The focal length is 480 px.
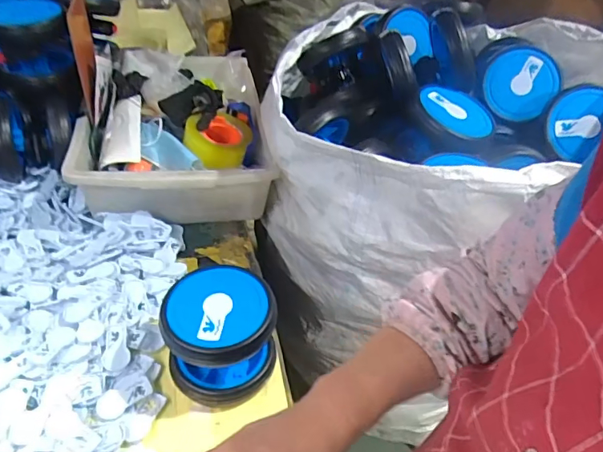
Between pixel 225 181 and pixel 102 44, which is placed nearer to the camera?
pixel 225 181

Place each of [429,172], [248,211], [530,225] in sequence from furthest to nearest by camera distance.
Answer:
[248,211], [429,172], [530,225]

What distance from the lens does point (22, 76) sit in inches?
33.60

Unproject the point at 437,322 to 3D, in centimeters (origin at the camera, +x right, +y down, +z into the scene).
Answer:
(10.9, 7.7, 38.7)

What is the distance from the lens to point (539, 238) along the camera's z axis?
33.7cm

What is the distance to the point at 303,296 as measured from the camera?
91.1cm

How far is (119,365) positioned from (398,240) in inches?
15.66

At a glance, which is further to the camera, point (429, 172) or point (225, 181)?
point (225, 181)

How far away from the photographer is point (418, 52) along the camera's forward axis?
0.895 m

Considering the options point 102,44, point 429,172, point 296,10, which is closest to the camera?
point 429,172

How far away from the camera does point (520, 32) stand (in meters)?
0.995

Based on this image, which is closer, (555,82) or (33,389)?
(33,389)

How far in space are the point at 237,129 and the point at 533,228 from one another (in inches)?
25.38

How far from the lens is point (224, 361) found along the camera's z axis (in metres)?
0.525

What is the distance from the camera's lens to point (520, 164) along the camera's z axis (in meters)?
0.715

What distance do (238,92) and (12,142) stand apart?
0.440 m

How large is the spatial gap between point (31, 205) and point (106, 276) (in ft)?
0.737

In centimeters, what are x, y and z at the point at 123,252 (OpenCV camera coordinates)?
(-27.6, 4.2, 75.3)

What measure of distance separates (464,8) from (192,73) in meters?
0.587

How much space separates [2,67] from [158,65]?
0.312 meters

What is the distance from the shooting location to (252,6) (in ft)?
7.183

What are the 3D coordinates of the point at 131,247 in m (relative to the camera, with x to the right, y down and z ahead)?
(-0.267, 0.033, 0.758)

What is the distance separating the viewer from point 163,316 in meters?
0.553
